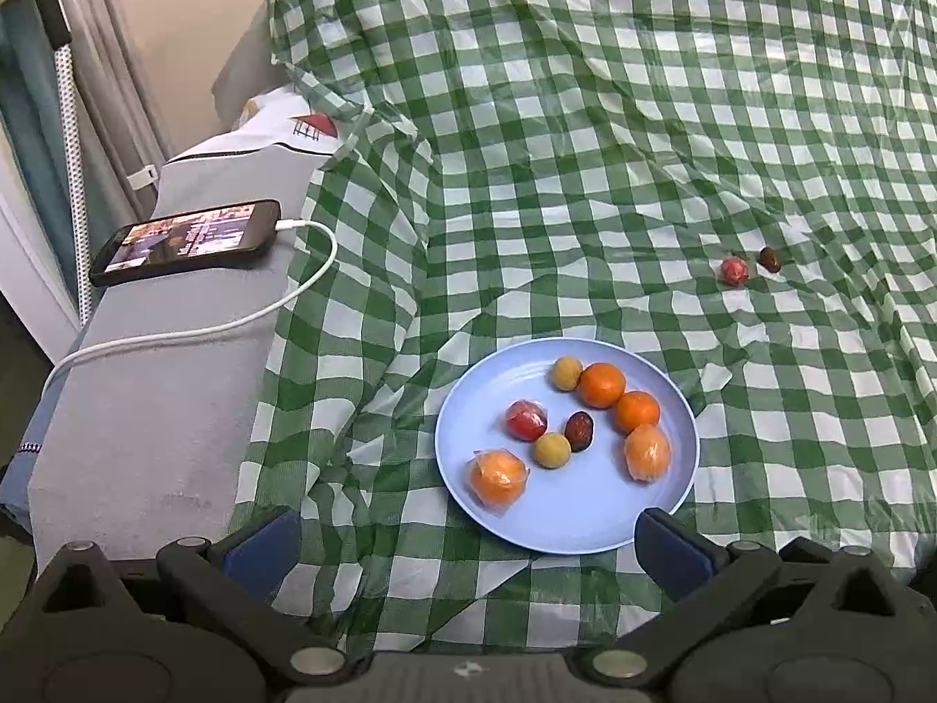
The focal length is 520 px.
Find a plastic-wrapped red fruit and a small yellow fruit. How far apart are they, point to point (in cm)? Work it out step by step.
Plastic-wrapped red fruit: at (527, 420), depth ≈ 38.2 cm
Small yellow fruit: at (565, 373), depth ≈ 41.9 cm
Difference in the image plane ≈ 5.1 cm
Depth difference = 41.9 - 38.2 = 3.7 cm
Total distance = √(difference in the image plane² + depth difference²) = √(5.1² + 3.7²) = 6.3 cm
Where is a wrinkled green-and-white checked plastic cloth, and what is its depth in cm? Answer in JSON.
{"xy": [576, 114], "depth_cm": 59.7}
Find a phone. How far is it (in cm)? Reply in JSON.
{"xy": [219, 236], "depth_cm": 34.4}
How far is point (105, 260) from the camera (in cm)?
32.9
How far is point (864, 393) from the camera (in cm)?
38.5
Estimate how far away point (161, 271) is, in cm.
32.4
